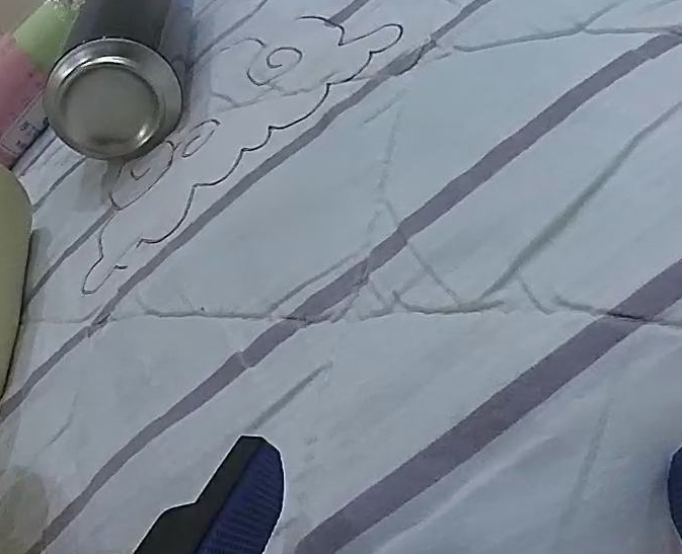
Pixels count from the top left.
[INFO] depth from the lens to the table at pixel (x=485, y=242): 14.7 centimeters
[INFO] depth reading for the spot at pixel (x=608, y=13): 17.1 centimeters
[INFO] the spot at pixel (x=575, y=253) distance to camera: 13.3 centimeters
